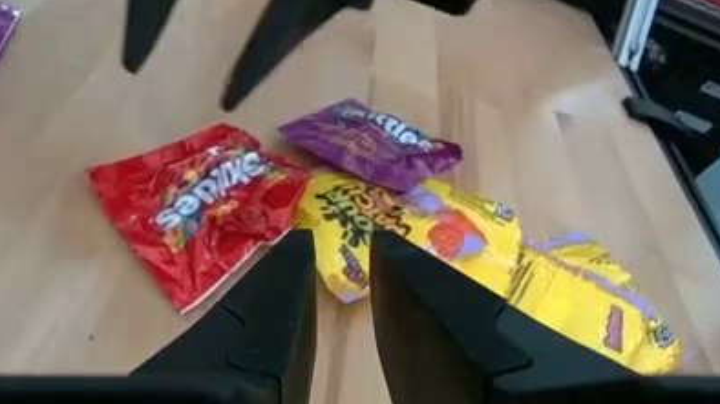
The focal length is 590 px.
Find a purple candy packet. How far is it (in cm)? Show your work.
Location: (351, 134)
Edge pixels: (306, 115), (436, 173)
Span in the image = sqrt((436 - 306)**2 + (173 - 115)**2) = 142 px
True span ~ 7.2 cm
Distance = focal length * true span / span in the image = 590 * 7.2 / 142 = 29.9 cm
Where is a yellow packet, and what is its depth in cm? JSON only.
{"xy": [591, 311], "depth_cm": 25.0}
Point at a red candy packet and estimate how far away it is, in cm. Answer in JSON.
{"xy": [201, 196], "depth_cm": 23.8}
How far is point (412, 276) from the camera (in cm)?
8.4
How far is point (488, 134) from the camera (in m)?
0.369
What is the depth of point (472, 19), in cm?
50.3
